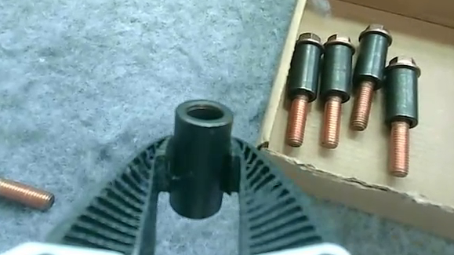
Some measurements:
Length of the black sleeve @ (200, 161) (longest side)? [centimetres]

4.1 centimetres

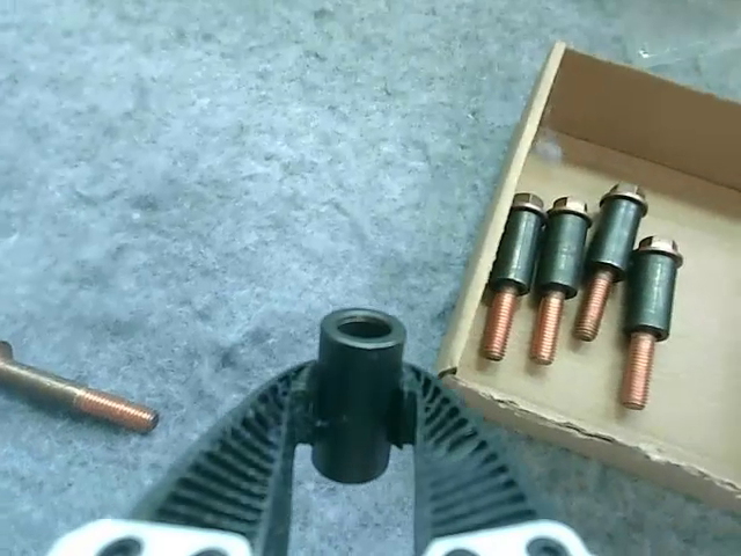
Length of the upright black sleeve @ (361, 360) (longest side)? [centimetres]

4.1 centimetres

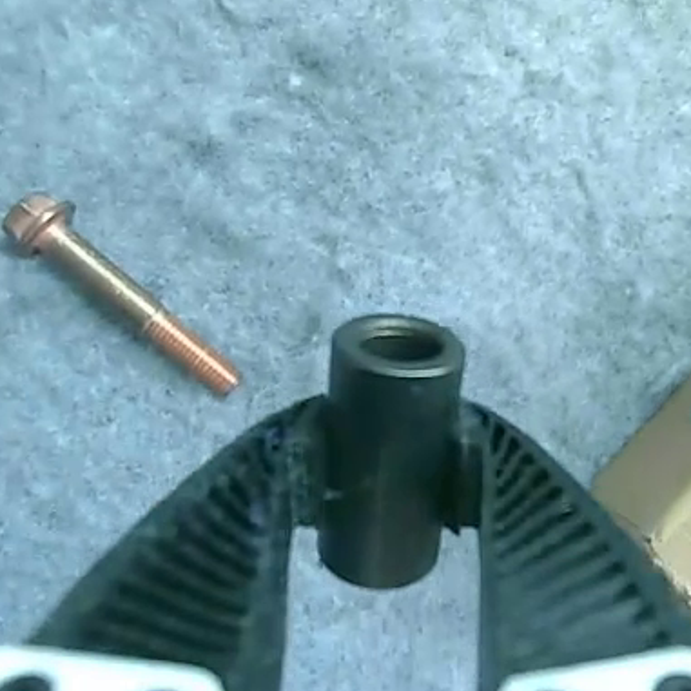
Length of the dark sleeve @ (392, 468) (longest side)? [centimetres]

4.0 centimetres

